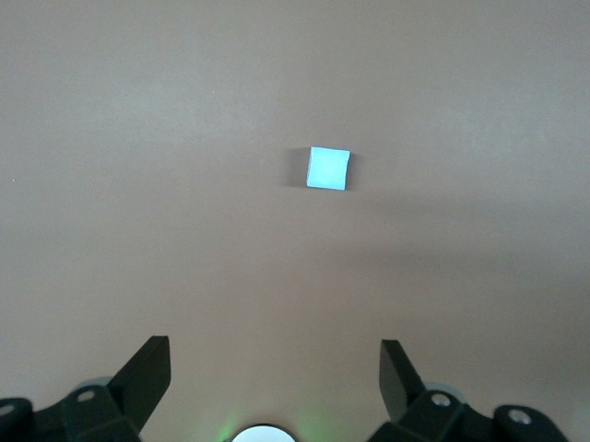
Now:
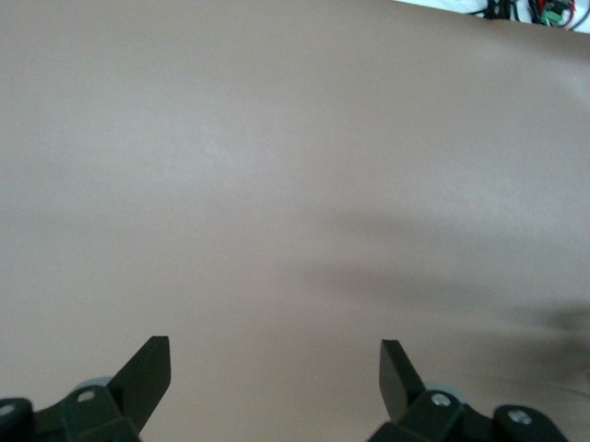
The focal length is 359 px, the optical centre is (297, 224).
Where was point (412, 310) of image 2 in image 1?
[397, 195]
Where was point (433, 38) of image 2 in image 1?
out of view
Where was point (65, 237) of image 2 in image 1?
[72, 158]
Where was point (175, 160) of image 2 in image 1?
[163, 73]
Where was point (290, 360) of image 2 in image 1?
[290, 252]
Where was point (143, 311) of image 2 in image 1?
[151, 220]
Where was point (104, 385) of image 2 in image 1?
on the gripper
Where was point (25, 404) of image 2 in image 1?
on the gripper
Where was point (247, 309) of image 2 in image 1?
[245, 209]
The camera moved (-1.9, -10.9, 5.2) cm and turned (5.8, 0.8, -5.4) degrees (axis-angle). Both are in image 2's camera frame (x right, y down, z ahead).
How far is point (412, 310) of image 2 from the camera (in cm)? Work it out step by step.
Same point in image 1: (397, 195)
Lens distortion: small
Corrected for the turn = (397, 195) rotated by (-5.8, -0.8, 5.4) degrees = (392, 241)
Shift in y = 241 - 310 = -69 px
Pixels from centre = 241 - 224 = 17 px
Depth = (focal length × move down - pixels from centre × move ahead) / shift = (359 × (-10.9) - 17 × 5.2) / (-69) = (-3913.1 - 88.4) / (-69) = -4001.5 / (-69) = 58.0 cm
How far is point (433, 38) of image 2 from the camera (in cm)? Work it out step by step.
Same point in image 1: out of view, so can't triangulate
Estimated depth ≈ 53.5 cm
